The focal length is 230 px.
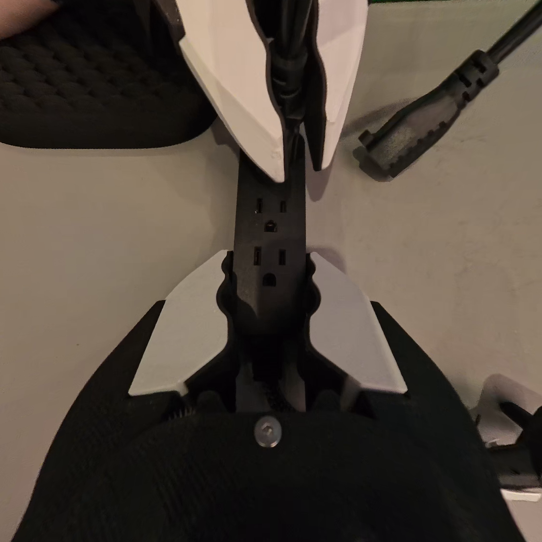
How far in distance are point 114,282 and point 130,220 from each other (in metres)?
0.042

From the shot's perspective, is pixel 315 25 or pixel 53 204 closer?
pixel 315 25

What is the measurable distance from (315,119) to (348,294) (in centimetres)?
7.5

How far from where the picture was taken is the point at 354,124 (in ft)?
0.560

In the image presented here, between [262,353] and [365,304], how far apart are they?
2.23 inches

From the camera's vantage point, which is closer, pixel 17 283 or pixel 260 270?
pixel 260 270

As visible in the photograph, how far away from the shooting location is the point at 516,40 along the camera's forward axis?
0.108 metres

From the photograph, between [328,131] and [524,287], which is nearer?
[328,131]

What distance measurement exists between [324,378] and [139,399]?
5.1 centimetres

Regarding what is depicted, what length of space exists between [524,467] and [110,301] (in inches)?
8.48

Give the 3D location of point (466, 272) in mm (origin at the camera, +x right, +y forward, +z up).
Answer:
(123, 145, -1)

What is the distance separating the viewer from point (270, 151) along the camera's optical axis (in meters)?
0.093

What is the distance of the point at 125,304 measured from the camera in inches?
5.61

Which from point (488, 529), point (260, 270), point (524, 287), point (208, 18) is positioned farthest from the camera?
point (524, 287)

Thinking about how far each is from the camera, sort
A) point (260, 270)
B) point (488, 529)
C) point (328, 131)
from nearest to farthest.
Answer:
point (488, 529), point (328, 131), point (260, 270)

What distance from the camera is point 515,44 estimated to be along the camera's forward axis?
0.110 meters

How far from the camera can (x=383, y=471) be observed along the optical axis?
4.4 centimetres

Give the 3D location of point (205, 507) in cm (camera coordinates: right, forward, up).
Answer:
(-1.1, 4.0, -4.1)

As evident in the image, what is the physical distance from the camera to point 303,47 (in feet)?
0.263

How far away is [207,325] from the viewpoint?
8.2 centimetres

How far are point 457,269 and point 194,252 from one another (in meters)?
0.168

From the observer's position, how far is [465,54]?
185mm

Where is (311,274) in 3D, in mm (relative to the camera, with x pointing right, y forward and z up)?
(22, 122, -2)
